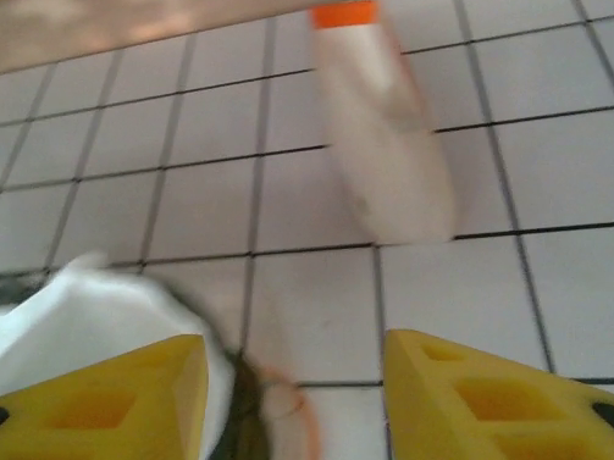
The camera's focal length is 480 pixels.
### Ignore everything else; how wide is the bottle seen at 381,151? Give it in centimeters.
6.7 cm

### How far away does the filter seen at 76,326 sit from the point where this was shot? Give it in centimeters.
19.3 cm

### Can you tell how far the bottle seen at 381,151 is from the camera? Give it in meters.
0.302 m

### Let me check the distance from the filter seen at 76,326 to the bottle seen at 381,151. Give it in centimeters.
19.7 cm

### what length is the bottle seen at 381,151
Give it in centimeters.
17.7 cm

